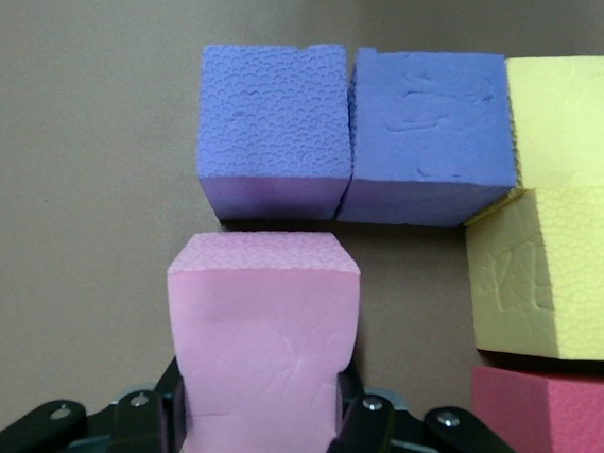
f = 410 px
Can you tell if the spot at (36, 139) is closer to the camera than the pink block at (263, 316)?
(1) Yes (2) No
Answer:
2
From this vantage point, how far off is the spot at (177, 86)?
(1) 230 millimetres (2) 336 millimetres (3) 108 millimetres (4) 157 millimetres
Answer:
1
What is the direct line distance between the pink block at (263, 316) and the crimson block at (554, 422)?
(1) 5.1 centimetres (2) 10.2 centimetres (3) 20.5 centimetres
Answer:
2
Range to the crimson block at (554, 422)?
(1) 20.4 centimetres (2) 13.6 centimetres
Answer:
2
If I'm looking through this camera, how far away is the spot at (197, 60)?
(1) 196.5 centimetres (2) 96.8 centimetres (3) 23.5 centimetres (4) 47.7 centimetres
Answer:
3
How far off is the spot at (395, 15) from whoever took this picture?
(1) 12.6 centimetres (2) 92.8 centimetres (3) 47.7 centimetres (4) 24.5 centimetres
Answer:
4
